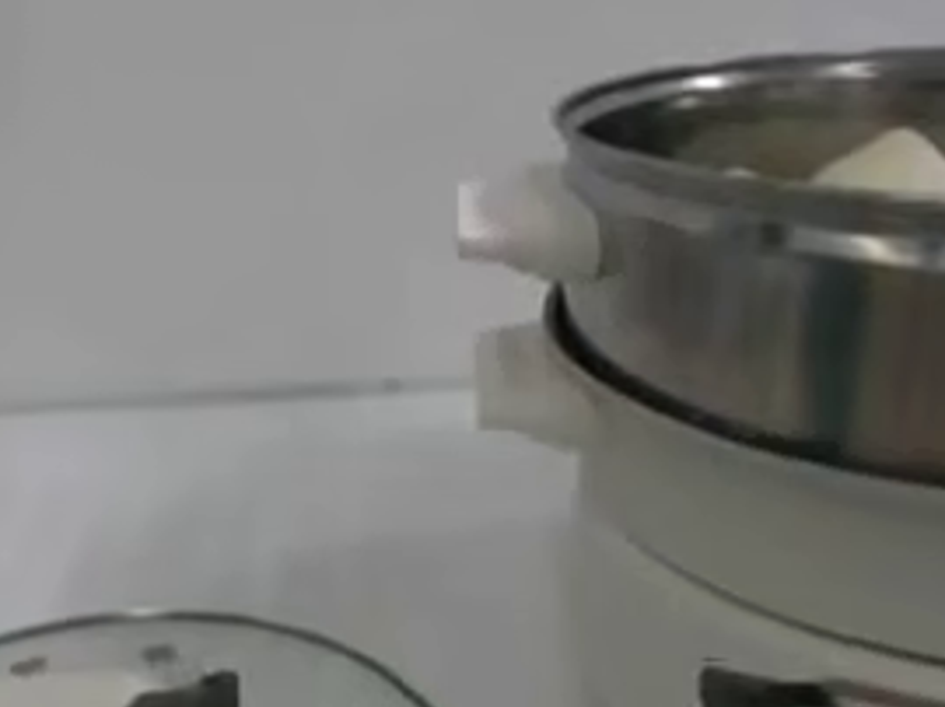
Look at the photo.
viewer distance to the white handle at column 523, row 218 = 14 inches
